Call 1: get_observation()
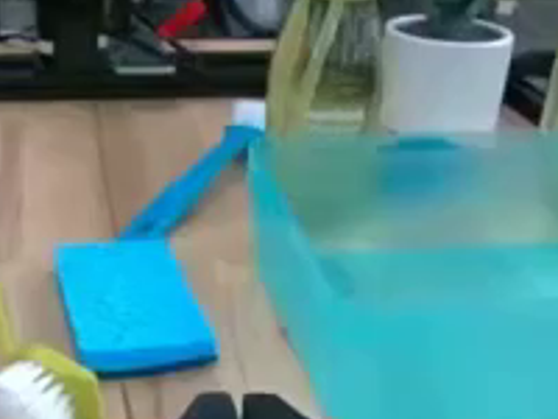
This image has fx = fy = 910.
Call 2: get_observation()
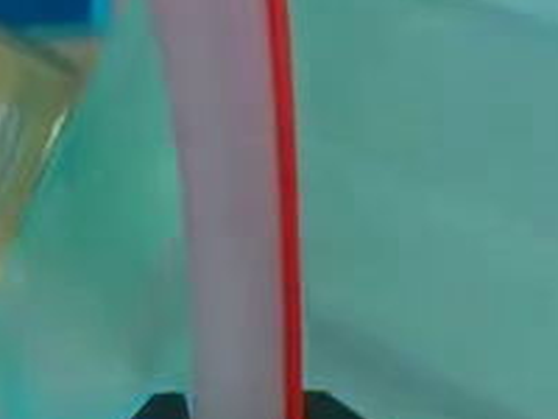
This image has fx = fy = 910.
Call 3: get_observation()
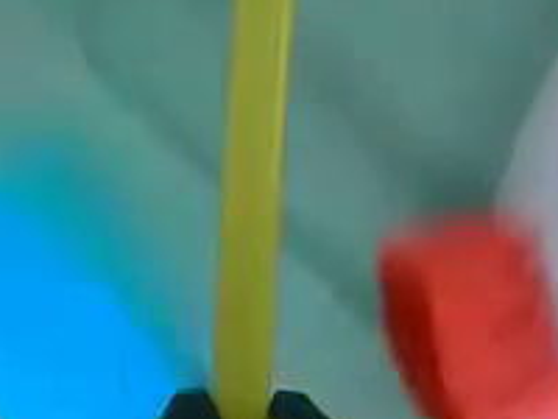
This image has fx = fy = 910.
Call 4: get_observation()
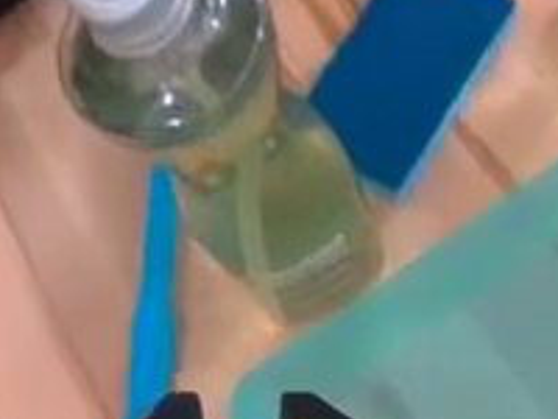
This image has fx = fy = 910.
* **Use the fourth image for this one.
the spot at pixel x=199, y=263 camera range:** 44 cm.
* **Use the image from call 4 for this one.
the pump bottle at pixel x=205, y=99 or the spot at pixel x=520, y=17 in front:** The pump bottle at pixel x=205, y=99.
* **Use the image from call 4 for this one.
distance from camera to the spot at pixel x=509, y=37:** 44 cm.
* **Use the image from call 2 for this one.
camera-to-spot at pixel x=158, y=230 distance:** 27 cm.
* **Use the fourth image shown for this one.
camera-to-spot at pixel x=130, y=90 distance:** 24 cm.
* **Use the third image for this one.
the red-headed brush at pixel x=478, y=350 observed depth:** 23 cm.
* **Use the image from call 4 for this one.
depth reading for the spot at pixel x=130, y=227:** 46 cm.
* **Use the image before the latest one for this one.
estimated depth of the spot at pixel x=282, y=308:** 26 cm.
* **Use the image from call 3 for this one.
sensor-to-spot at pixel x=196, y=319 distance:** 26 cm.
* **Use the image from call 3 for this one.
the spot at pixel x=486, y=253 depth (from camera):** 23 cm.
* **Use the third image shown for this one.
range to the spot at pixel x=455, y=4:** 23 cm.
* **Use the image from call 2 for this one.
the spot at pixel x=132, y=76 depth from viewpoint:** 27 cm.
